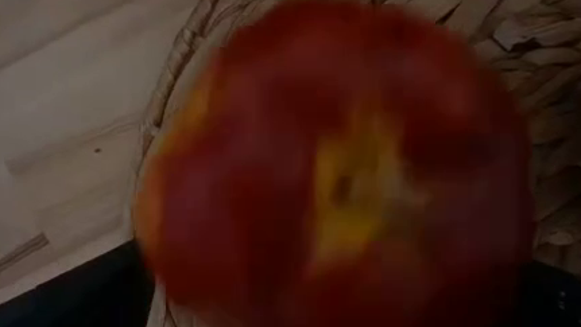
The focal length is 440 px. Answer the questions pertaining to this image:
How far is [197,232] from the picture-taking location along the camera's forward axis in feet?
0.230

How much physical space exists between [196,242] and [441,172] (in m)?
0.041

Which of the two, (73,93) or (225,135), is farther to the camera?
(73,93)

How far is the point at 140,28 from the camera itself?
153 millimetres

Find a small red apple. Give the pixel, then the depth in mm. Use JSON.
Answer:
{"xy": [341, 182], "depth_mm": 66}

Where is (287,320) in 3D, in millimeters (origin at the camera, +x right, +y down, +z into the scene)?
(-1, 25, 68)

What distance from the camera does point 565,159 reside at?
15.0 centimetres

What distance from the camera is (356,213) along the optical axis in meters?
0.066

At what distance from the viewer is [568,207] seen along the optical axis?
149 millimetres

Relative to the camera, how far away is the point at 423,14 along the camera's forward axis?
0.150m

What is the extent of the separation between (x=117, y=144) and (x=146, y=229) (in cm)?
8.3

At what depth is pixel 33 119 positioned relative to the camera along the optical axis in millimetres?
151

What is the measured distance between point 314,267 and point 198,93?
0.116 feet

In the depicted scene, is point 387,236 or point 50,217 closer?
point 387,236

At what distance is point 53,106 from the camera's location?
0.497 feet

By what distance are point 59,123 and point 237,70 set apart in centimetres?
10.9

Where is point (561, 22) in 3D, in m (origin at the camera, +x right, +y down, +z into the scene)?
(0.091, -0.047, 0.151)
